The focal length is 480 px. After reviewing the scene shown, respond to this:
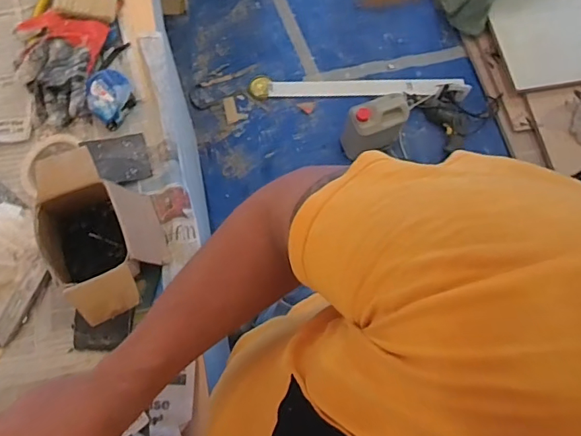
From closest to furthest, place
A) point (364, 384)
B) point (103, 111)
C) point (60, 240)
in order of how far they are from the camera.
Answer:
point (364, 384) < point (60, 240) < point (103, 111)

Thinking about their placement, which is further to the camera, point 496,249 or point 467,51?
point 467,51

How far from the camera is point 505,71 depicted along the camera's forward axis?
170.9cm

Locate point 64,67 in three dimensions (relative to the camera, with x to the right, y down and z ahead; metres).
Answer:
(-0.364, -0.243, 0.758)

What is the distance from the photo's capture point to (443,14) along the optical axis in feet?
5.97

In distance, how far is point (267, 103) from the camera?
5.597ft

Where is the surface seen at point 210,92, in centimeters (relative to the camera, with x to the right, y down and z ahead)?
(-28.4, -44.8, 171.0)

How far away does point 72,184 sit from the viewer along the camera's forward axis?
0.64 meters

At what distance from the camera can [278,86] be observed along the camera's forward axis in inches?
67.41

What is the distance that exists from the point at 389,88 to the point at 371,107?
26.4 cm

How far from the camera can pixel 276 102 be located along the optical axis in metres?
1.71

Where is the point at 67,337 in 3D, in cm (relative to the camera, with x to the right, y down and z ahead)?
(-31.4, 16.9, 66.1)

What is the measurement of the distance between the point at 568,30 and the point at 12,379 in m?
2.04

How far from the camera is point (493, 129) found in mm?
1737

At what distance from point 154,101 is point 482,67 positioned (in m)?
1.40

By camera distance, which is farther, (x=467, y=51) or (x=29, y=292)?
(x=467, y=51)

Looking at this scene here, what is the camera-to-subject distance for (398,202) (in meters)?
0.27

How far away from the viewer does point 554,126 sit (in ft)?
5.56

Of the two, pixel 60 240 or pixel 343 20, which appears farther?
pixel 343 20

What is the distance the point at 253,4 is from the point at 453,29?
0.74 meters

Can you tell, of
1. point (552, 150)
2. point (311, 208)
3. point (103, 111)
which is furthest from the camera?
point (552, 150)

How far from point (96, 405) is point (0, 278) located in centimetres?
36.8

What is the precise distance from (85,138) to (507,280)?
0.70m
